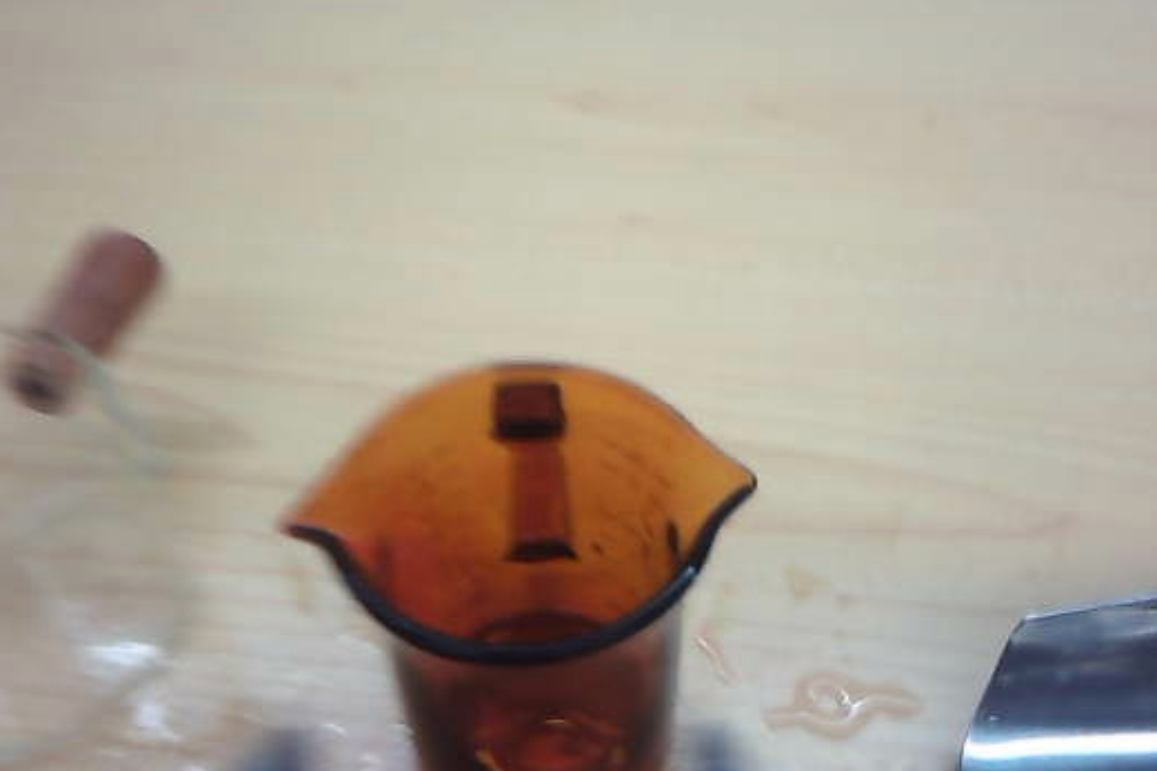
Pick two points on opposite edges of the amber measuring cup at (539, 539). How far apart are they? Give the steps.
Actual size ≈ 7.8 cm
Edge pixels: (450, 377), (662, 760)
Apparent size = √((662 - 450)² + (760 - 377)²) = 438 px
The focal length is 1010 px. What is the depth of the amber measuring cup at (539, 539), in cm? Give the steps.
Distance = focal length · actual size / apparent size = 1010 · 7.8 / 438 = 18.0 cm
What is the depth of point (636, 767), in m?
0.173
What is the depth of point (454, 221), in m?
0.322
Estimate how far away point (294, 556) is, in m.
0.222
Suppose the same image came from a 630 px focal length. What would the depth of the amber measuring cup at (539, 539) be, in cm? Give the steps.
Distance = focal length · actual size / apparent size = 630 · 7.8 / 438 = 11.2 cm
